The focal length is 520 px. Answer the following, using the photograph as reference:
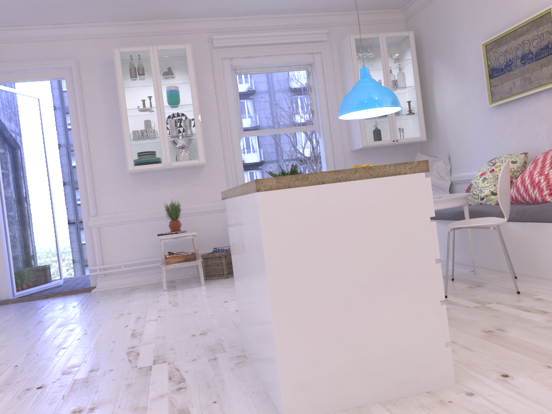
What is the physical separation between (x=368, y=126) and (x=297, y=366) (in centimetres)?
454

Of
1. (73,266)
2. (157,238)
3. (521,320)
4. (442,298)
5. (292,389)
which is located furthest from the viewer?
(73,266)

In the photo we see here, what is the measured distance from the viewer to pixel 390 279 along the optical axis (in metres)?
1.87

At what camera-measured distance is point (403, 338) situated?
1883 mm

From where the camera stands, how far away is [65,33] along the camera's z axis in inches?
224

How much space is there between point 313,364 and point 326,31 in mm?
5122

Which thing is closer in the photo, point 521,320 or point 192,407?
point 192,407

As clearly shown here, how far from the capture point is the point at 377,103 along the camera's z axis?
4.28 m

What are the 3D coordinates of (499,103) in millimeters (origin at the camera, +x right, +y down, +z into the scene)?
(2096, -973, 4840)

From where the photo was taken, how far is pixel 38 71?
567 centimetres

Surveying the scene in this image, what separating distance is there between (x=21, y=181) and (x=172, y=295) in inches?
104

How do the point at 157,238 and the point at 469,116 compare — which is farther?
the point at 157,238

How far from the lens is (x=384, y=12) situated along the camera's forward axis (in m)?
6.41

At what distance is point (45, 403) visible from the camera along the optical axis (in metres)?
2.29

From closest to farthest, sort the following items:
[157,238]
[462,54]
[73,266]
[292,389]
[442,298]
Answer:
[292,389], [442,298], [462,54], [157,238], [73,266]

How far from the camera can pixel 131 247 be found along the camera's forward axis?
229 inches

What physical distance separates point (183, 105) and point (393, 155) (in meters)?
2.67

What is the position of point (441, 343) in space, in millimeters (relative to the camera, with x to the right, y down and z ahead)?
(609, 503, 1914)

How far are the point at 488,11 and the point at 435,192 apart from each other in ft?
6.62

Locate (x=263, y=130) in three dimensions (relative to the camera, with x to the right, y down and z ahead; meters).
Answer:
(-0.15, -0.92, 6.27)

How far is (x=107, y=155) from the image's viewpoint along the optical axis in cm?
577

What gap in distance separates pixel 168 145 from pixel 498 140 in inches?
132

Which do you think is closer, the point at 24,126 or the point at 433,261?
the point at 433,261
